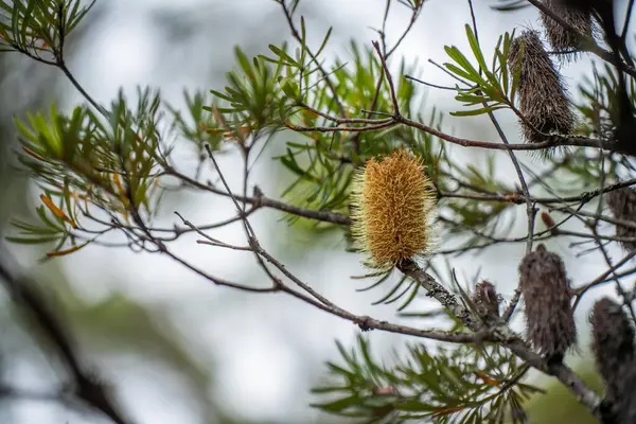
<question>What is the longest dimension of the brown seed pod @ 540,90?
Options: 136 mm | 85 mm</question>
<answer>85 mm</answer>
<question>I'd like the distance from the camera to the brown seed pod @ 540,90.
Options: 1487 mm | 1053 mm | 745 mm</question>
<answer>745 mm</answer>
